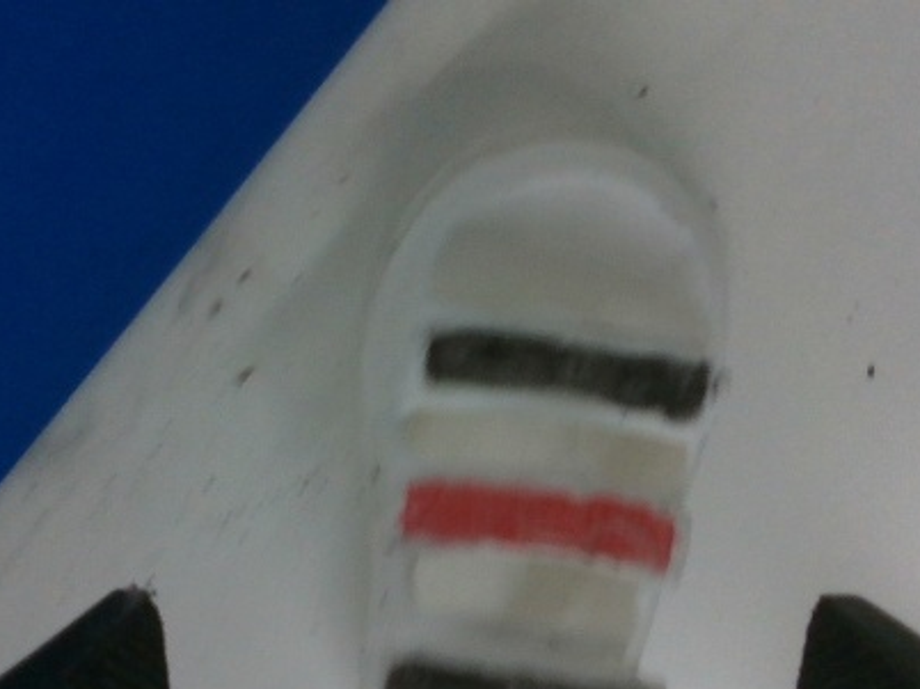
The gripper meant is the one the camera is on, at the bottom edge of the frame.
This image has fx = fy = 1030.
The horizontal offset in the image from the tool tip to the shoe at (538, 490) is one centimetre to the right.
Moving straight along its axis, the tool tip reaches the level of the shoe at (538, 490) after three centimetres.
